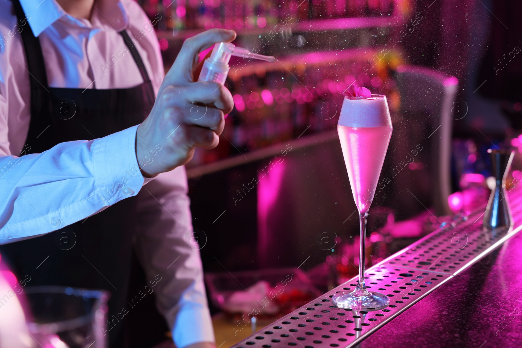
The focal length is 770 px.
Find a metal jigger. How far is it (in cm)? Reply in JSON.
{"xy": [498, 193], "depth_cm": 111.6}
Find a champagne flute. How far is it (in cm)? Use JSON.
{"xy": [362, 175], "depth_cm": 83.0}
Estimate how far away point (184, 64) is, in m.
0.816
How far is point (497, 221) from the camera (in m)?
1.104
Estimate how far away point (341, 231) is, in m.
1.084
